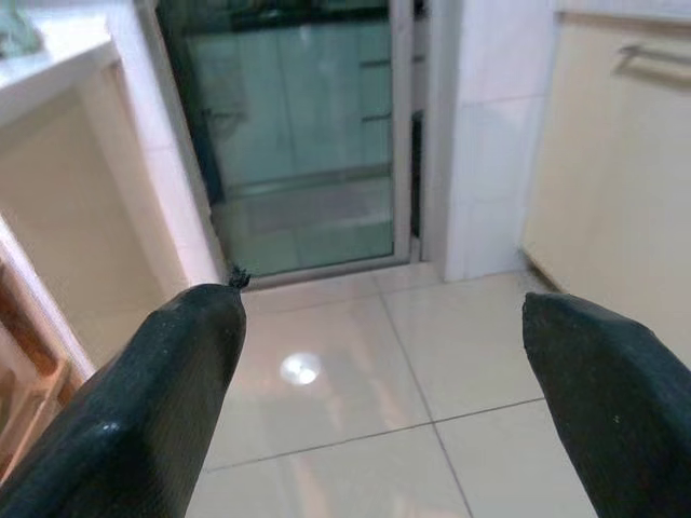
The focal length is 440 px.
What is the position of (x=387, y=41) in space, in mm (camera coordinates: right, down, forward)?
(97, -560, 1107)

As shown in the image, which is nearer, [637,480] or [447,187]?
[637,480]

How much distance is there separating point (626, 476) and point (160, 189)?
3.634 ft

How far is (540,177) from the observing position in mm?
1156

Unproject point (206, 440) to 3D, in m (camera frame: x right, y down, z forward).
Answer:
(-0.026, 0.033, 0.080)

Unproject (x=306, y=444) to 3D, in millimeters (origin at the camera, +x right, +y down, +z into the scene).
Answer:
(-95, 403, 961)

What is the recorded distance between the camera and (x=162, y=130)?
975 mm

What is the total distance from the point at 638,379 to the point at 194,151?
1.244 m

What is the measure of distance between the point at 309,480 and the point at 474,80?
955mm

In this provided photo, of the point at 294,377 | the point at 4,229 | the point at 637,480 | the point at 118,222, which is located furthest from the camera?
the point at 294,377

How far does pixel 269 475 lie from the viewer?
91.4 cm

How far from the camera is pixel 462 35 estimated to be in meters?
0.952

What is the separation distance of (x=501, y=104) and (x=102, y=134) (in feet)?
2.881

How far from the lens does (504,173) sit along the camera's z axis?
1161mm

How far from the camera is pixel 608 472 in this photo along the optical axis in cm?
7.1

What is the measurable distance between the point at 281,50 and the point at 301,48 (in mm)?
52

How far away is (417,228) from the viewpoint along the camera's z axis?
1397 mm

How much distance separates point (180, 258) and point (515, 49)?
0.958 m

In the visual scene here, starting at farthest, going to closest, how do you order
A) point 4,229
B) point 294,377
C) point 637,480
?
point 294,377 > point 4,229 > point 637,480

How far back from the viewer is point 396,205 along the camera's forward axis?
1.324 m

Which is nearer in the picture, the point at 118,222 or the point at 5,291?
the point at 5,291

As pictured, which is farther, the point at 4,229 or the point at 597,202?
the point at 597,202

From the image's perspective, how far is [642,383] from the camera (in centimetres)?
6.3
